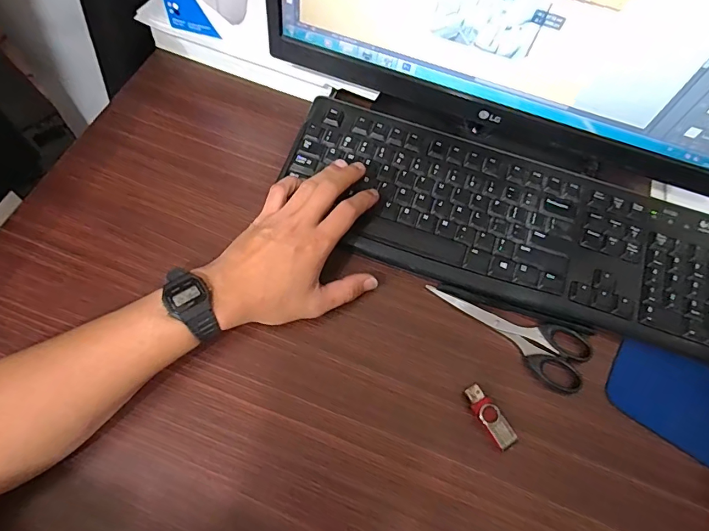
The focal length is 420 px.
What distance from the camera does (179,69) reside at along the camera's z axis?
19.62 inches

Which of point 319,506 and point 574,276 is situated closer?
point 319,506

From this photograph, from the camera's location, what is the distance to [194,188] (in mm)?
435

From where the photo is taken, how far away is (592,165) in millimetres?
454

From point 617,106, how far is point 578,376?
227 millimetres

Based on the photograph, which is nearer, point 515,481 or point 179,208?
point 515,481

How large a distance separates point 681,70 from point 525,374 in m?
0.26

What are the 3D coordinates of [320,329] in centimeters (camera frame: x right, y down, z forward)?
(-3.1, 5.8, 37.6)

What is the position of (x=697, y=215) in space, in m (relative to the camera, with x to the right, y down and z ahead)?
(0.342, -0.049, 0.429)

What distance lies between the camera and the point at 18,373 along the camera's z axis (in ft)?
0.92

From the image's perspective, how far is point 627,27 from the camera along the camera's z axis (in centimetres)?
29.8

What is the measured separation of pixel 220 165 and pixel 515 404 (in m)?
0.37

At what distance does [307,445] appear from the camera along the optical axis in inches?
13.25

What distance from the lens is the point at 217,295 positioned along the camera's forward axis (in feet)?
1.08

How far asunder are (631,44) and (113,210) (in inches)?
18.10

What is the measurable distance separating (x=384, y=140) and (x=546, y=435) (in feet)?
1.02

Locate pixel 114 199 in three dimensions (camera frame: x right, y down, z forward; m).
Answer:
(-0.238, -0.065, 0.417)

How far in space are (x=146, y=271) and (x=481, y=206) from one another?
0.33 meters

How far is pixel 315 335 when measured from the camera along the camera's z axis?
0.37 m

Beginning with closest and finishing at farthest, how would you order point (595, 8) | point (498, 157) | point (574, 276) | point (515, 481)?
1. point (595, 8)
2. point (515, 481)
3. point (574, 276)
4. point (498, 157)

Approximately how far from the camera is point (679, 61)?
0.999 feet

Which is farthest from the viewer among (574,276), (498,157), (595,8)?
(498,157)
